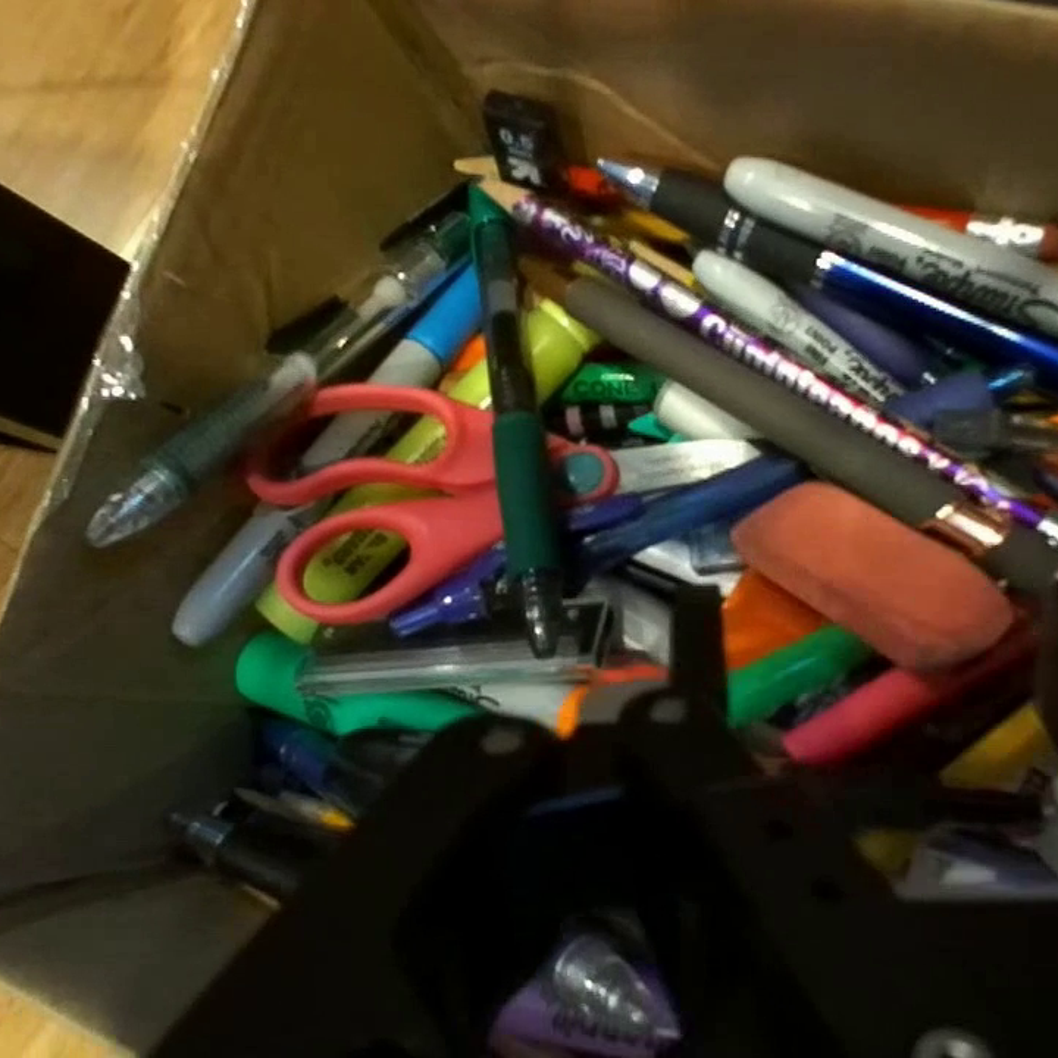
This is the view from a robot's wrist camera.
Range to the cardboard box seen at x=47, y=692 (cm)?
Approximately 20.7 cm.
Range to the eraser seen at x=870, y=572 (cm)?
Approximately 19.5 cm.
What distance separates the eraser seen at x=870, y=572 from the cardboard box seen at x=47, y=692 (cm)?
Approximately 15.8 cm.
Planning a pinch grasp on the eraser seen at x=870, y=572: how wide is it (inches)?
Approximately 0.9 in.
